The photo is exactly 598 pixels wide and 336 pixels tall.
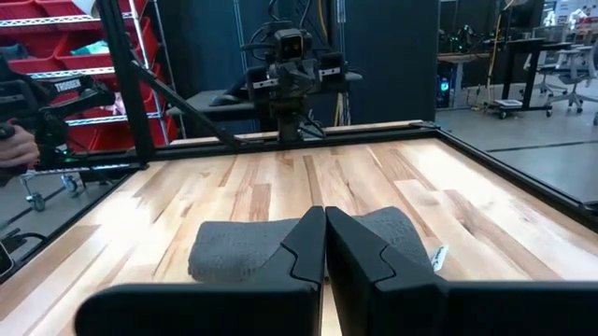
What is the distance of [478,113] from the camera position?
371.2 centimetres

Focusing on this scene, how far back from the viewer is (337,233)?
8.3cm

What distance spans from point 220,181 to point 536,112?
420.7 cm

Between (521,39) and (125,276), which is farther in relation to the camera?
(521,39)

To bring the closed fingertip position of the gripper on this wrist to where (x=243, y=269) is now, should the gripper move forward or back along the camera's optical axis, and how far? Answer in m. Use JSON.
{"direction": "forward", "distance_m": 0.203}

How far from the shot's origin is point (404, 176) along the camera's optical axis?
563mm

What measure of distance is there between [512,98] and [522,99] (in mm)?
150

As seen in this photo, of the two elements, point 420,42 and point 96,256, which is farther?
point 420,42

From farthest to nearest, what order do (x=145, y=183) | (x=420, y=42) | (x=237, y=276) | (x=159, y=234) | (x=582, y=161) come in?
(x=582, y=161), (x=420, y=42), (x=145, y=183), (x=159, y=234), (x=237, y=276)

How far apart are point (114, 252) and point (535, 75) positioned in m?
4.275

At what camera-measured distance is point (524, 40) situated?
10.496ft

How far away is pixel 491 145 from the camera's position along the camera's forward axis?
264.4cm

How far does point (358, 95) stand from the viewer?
1.613 meters

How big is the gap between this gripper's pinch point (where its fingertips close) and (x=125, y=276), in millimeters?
344

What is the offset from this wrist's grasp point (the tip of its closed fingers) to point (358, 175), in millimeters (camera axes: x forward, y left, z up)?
(477, -102, 8)

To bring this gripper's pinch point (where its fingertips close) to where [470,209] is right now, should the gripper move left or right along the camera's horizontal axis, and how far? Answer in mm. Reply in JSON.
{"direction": "right", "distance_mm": 234}

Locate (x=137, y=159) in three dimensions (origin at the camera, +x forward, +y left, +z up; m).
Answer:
(0.745, 0.401, 0.025)

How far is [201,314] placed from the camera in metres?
0.035

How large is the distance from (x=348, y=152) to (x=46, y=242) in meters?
0.576

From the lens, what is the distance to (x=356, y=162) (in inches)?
25.69

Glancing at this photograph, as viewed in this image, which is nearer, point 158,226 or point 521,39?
point 158,226

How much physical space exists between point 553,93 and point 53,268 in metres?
4.707

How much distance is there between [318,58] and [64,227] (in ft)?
1.691

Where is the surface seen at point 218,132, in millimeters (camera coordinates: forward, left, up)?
(755, 204, 93)

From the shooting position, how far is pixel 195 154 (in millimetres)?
767

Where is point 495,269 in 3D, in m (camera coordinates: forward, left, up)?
(0.318, -0.207, -0.106)

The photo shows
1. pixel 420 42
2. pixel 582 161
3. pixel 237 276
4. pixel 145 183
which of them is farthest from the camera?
pixel 582 161
